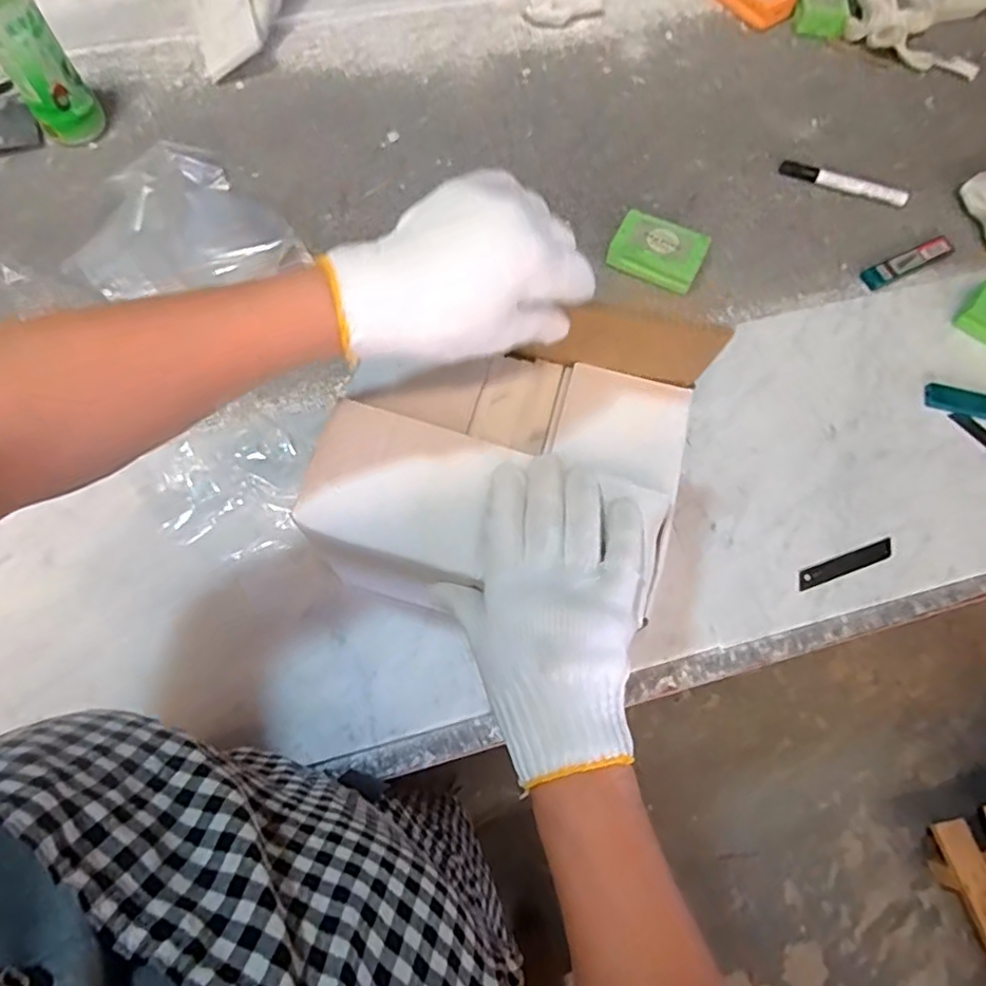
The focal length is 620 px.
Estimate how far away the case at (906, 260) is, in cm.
68.8
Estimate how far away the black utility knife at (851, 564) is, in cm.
55.9
